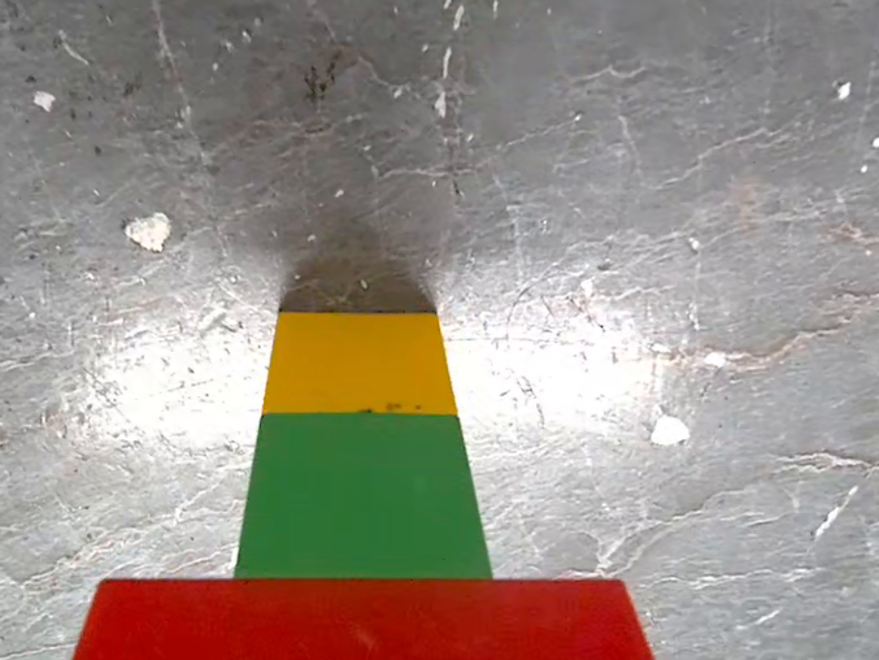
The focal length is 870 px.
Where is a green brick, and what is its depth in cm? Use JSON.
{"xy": [360, 506], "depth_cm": 12.4}
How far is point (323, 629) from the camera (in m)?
0.097
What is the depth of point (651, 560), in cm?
20.3
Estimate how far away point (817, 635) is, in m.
0.214
